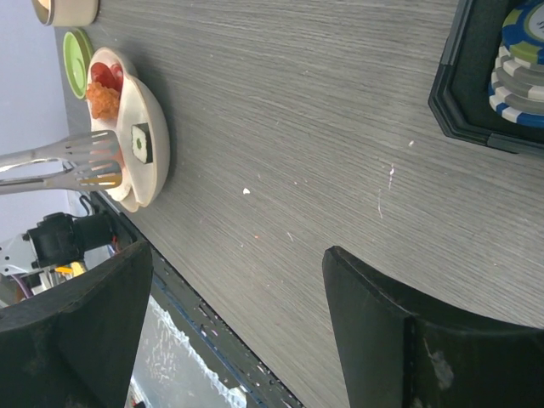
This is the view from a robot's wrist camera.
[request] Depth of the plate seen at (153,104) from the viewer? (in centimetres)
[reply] Approx. 40.3 centimetres.
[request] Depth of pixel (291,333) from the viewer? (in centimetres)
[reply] Approx. 36.2 centimetres.
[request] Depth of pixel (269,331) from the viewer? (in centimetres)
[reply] Approx. 39.0 centimetres.
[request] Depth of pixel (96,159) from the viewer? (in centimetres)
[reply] Approx. 46.0 centimetres.
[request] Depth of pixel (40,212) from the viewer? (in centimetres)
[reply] Approx. 88.1 centimetres.
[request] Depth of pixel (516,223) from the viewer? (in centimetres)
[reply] Approx. 19.7 centimetres.
